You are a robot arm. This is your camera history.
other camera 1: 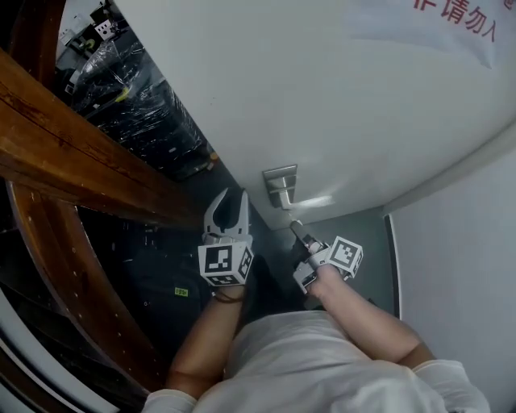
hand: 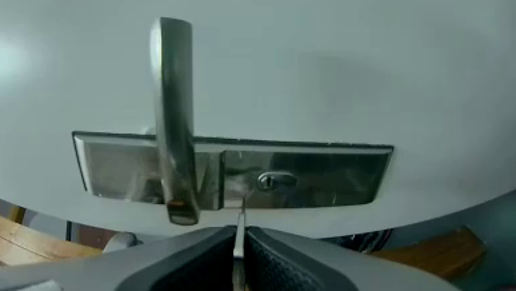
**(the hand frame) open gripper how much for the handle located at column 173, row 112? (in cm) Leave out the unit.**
2.0

